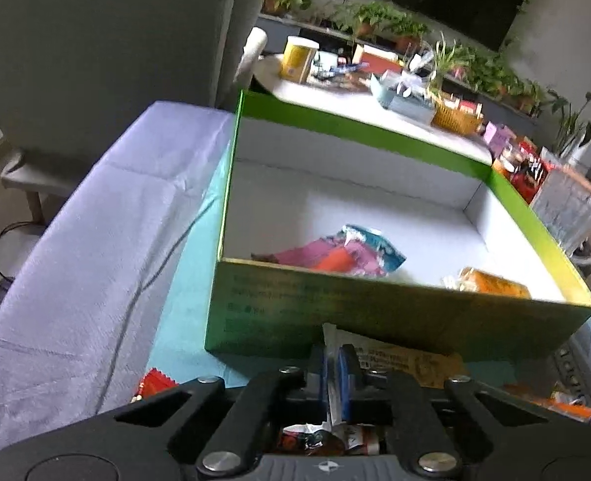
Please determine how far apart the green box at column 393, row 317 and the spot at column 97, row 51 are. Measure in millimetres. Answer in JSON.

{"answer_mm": 589}

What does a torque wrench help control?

How tightly a bolt is fastened.

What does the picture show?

A robot gripper is in front of an open green box with colourful packets inside, in a room with plants in the background.

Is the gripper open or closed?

It looks closed or nearly closed.

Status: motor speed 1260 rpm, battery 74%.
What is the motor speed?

The motor speed is 1260 rpm.

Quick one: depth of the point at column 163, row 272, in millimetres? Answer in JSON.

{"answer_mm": 223}

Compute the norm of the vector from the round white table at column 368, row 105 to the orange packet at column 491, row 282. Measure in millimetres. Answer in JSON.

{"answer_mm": 825}

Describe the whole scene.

A black gripper is at the bottom of the view, in front of an open green box with a white inside that holds a few colourful packets. The box sits on a table with a grey cloth and a light blue surface, with more wrappers around it. Behind it are a cluttered white table and a row of potted plants.

